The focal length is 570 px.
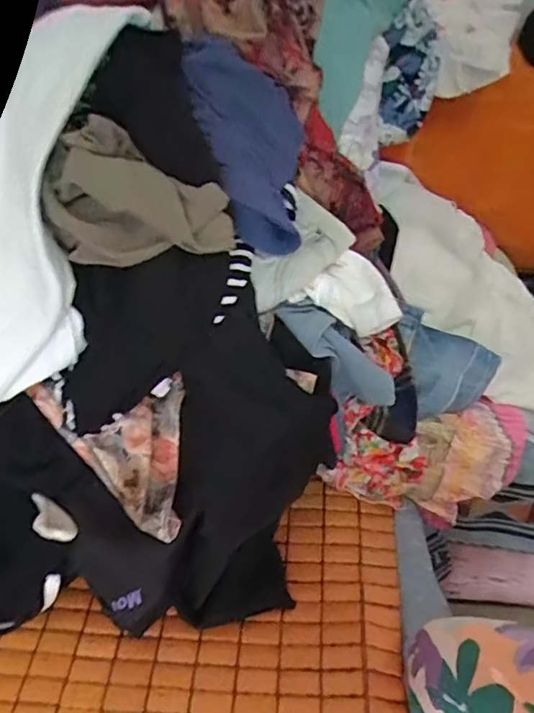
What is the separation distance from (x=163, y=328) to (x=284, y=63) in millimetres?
343

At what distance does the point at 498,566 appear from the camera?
81.9cm

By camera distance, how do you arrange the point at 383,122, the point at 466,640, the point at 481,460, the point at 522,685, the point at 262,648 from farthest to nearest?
the point at 383,122
the point at 481,460
the point at 262,648
the point at 466,640
the point at 522,685

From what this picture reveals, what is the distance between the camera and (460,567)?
0.825 meters

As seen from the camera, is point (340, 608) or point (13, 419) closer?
point (13, 419)

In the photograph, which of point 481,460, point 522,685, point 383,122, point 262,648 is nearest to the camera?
point 522,685

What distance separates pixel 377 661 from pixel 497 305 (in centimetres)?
49.4

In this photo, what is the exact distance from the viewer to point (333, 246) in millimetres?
606

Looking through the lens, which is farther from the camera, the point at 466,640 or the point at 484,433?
the point at 484,433

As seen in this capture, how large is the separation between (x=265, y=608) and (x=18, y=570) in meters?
0.236

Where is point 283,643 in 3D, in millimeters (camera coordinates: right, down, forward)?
(15, 271, 535)

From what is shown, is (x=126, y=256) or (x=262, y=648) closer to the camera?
(x=126, y=256)

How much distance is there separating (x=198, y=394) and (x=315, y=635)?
255 mm

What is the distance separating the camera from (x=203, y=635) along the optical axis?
540 mm

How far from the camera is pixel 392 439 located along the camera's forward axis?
25.47 inches

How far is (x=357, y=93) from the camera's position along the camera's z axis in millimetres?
691

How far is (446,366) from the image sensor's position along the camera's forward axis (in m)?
0.709

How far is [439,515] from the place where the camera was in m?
0.664

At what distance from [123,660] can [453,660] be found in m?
0.294

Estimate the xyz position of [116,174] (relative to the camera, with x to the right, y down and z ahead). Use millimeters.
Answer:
(-117, -141, 439)

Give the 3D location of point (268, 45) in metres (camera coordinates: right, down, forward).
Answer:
(0.002, -0.341, 0.619)

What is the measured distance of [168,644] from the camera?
537mm

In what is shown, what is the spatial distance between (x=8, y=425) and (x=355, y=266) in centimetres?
38.7
